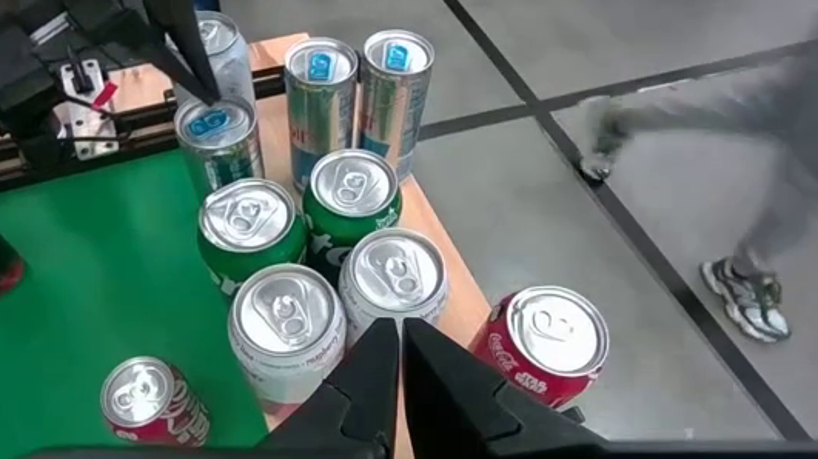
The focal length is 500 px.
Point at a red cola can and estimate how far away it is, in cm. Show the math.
Location: (543, 338)
Endpoints: (497, 305), (598, 373)
Size in pixels = √((598 - 497)² + (373 - 305)²) = 122 px
Actual size ≈ 6.1 cm
Distance from the camera = focal length × actual size / size in pixels = 500 × 6.1 / 122 = 25.0 cm
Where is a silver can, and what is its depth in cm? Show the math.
Location: (399, 54)
Endpoints: (362, 98), (423, 109)
Size in pixels = √((423 - 362)² + (109 - 98)²) = 62 px
Actual size ≈ 4.8 cm
Distance from the camera = focal length × actual size / size in pixels = 500 × 4.8 / 62 = 38.7 cm
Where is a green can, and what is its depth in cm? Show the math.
Location: (251, 225)
Endpoints: (202, 255), (294, 209)
Size in pixels = √((294 - 202)² + (255 - 209)²) = 103 px
Actual size ≈ 6.0 cm
Distance from the camera = focal length × actual size / size in pixels = 500 × 6.0 / 103 = 29.1 cm
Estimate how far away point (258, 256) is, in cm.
28.5
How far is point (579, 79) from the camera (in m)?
2.082
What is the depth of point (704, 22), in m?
2.353
